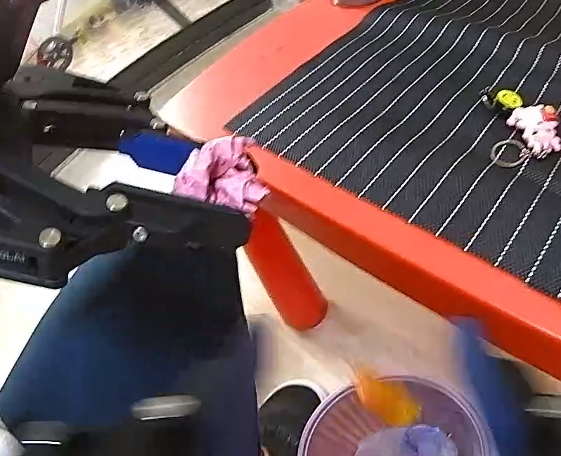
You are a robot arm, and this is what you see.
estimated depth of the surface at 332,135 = 13 in
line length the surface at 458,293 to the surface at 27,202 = 8 in
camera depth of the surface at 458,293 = 9 in
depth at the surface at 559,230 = 8 in
